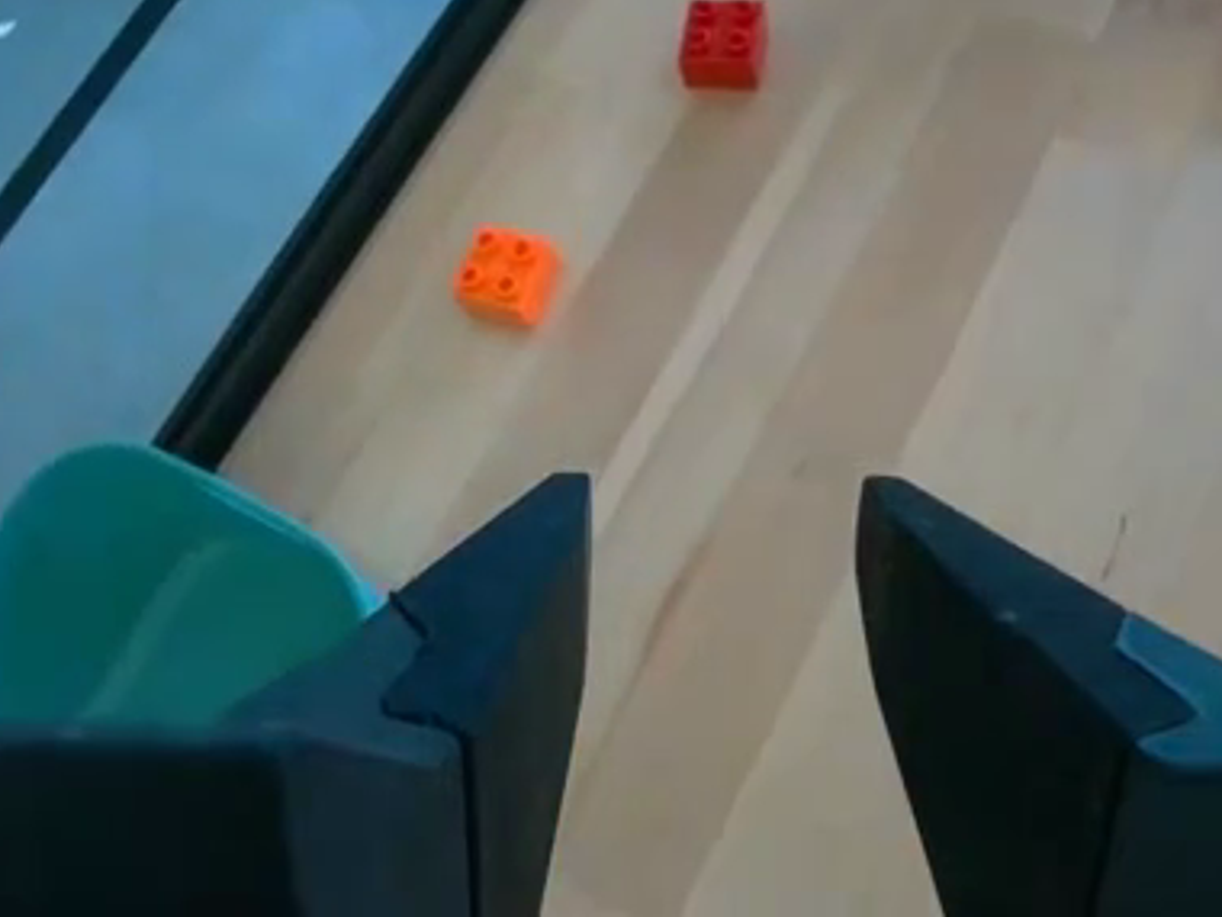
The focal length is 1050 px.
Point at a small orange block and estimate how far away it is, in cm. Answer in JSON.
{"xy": [509, 262], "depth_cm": 41.5}
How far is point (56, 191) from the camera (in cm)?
173.3
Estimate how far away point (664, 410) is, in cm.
39.7
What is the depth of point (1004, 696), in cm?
7.3
